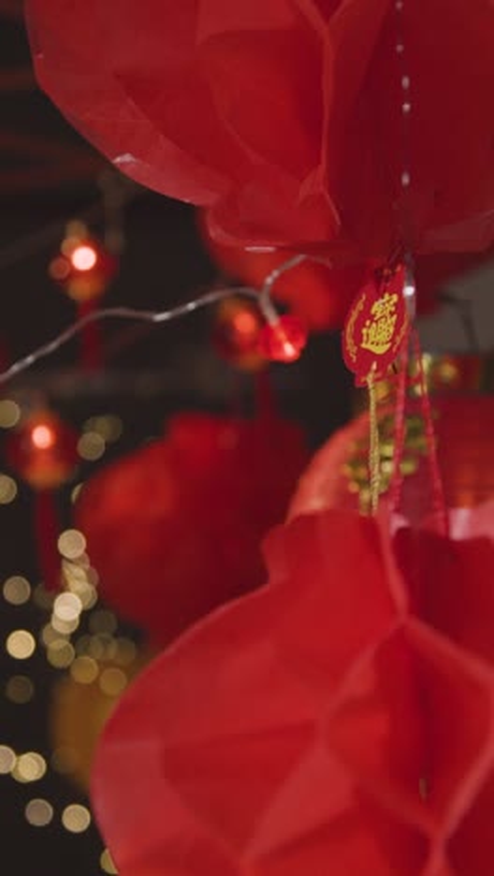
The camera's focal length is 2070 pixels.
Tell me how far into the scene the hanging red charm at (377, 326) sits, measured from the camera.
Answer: The camera is 1.03 meters from the hanging red charm at (377, 326).
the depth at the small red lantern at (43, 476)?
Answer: Estimated at 1.80 meters.
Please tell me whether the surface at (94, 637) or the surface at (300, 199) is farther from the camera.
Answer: The surface at (94, 637) is deeper.
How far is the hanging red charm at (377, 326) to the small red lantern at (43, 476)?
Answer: About 0.81 meters.
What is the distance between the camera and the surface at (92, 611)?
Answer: About 2.25 meters.
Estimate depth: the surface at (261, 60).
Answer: Looks like 1.03 meters.
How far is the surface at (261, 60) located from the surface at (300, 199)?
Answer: Somewhere around 0.07 meters.
